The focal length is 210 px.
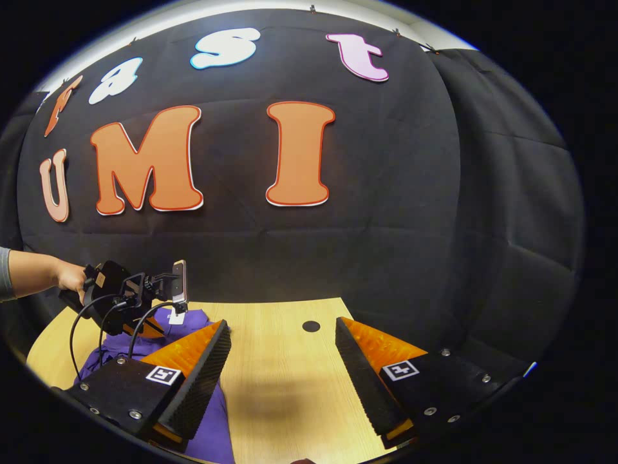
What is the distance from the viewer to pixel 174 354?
0.077m

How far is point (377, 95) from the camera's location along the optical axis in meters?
0.461

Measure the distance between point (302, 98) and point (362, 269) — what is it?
2.022ft

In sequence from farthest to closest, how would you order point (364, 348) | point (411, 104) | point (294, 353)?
point (411, 104) > point (294, 353) > point (364, 348)

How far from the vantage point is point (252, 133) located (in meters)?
0.430

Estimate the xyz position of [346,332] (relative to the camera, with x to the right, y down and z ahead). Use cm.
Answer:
(2.7, 7.5, 12.2)

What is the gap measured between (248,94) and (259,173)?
0.784 feet

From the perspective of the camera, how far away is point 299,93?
415mm

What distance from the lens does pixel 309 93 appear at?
0.421 m

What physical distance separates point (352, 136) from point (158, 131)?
1.652 feet

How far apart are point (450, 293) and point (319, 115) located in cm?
84.3

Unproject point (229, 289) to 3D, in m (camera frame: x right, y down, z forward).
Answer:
(-0.254, 0.214, 0.613)

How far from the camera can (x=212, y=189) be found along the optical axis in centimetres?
46.2

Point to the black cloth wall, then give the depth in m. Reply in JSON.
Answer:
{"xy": [391, 245], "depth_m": 0.671}

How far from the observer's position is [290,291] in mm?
670

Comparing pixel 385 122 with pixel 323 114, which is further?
pixel 385 122

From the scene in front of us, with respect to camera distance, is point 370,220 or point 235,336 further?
point 370,220

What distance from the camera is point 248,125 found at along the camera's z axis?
1.378ft

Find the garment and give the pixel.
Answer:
(208, 425)
